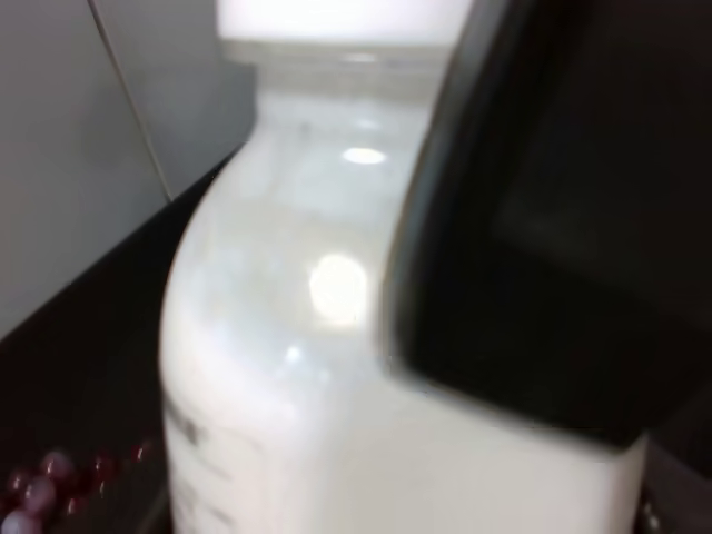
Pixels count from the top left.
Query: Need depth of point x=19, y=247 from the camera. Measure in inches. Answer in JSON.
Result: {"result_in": 19.5}
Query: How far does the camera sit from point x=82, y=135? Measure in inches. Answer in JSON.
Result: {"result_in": 20.2}
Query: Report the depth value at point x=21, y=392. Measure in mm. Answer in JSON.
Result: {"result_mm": 468}
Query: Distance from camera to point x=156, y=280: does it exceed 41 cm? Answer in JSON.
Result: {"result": true}
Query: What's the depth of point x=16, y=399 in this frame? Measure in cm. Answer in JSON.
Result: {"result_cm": 46.3}
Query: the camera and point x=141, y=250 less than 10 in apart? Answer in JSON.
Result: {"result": false}
